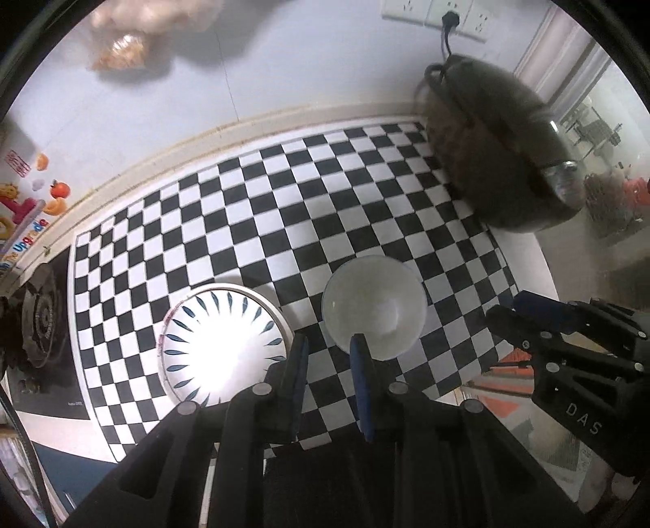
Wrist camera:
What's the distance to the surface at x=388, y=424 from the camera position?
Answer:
It's about 2.6 inches away.
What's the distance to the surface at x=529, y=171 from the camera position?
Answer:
It's about 9.6 inches away.
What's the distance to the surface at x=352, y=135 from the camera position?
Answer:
It's about 17.9 inches away.
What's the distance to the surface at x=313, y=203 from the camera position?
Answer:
It's about 15.9 inches away.
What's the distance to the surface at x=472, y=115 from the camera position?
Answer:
It's about 10.4 inches away.
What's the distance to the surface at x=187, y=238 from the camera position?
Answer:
It's about 14.8 inches away.
